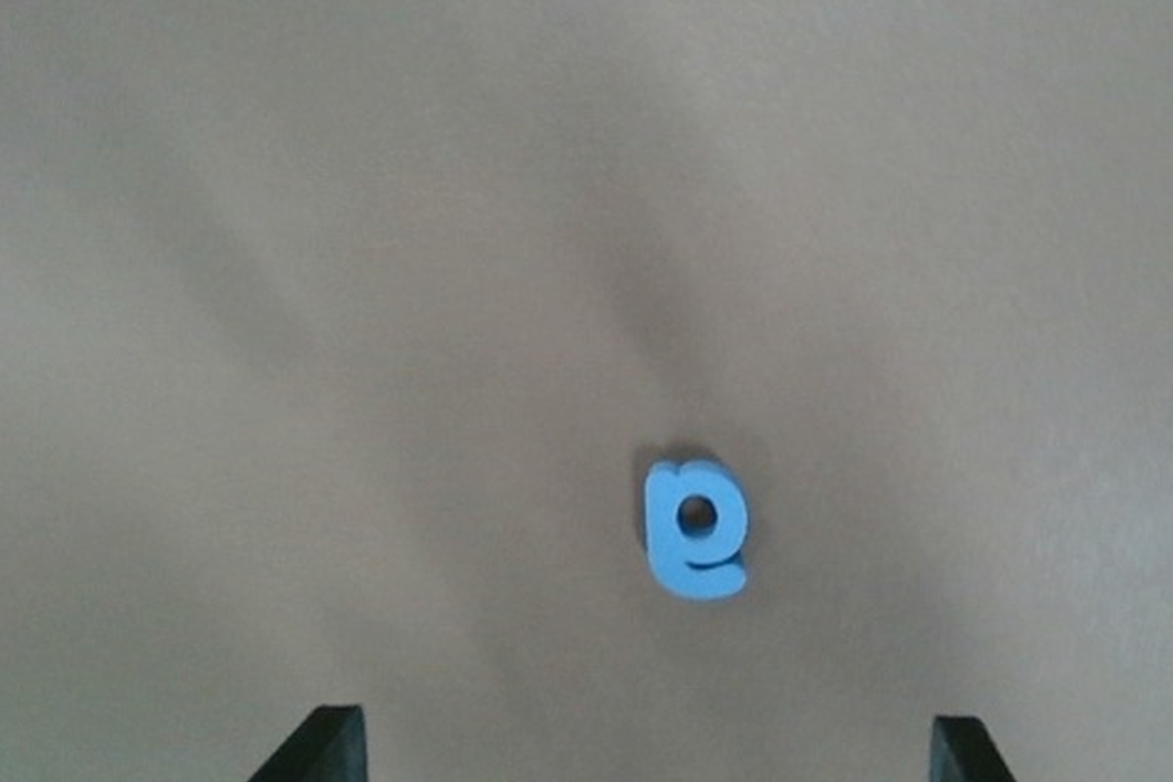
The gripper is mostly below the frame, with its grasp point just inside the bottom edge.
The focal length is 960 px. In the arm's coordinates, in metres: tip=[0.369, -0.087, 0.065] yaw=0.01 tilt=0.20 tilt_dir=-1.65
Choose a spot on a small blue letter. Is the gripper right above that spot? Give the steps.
Small blue letter: pixel (694, 558)
Spot straight below the gripper: (671, 580)
Error right in the picture ≈ 0.006 m
Error up in the picture ≈ 0.006 m
Picture right, in the arm's axes = (cos(yaw), sin(yaw)) = (cos(0.01), sin(0.01)) = (1.000, 0.010)
Picture up, in the arm's axes = (-sin(yaw), cos(yaw)) = (-0.010, 1.000)
Move = error right * picture right + error up * picture up = 0.006 * (1.000, 0.010) + 0.006 * (-0.010, 1.000) = (0.006, 0.006) m
Target = tip + move = (0.369, -0.087) + (0.006, 0.006) = (0.375, -0.081) m
Length of the move = sqrt(0.006^2 + 0.006^2) = 0.008 m
Lined up (within 0.02 m)? 0.008 < 0.02, so yes
